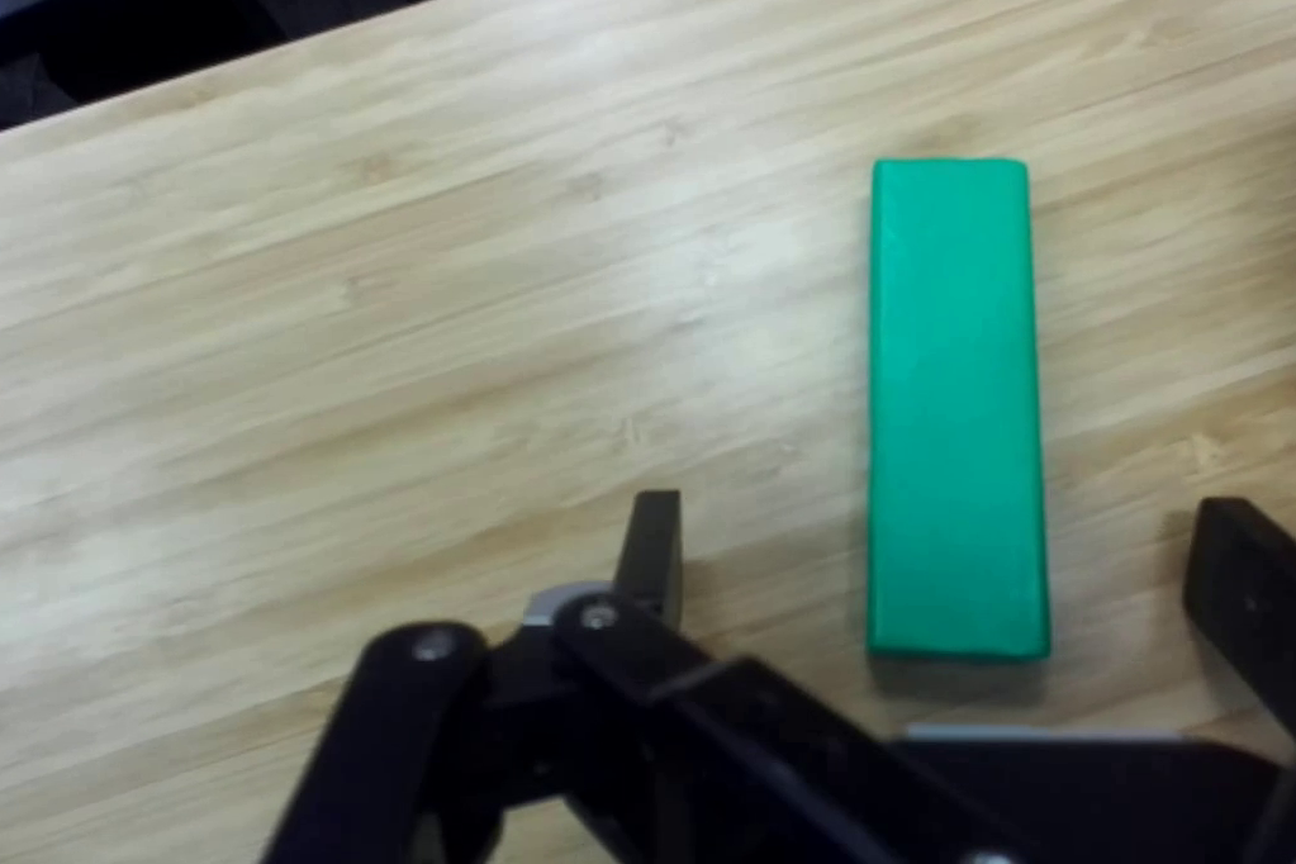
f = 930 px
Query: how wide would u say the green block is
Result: 2.9 centimetres
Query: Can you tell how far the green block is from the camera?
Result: 16.0 centimetres
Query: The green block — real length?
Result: 8.9 centimetres
